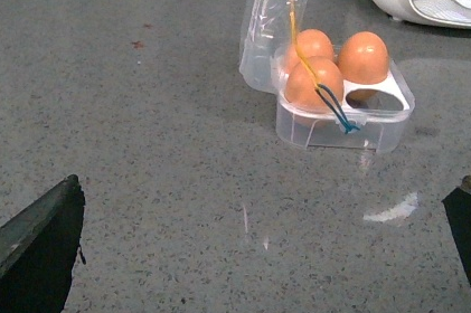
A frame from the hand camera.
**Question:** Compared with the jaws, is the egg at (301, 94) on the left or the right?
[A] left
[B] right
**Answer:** B

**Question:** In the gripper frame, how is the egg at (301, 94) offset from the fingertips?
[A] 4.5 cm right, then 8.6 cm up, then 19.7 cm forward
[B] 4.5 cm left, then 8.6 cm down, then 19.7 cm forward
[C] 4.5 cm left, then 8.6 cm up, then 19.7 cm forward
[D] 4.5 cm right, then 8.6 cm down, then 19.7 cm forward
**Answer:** D

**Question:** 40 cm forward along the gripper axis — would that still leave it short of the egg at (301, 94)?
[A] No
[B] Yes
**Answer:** A

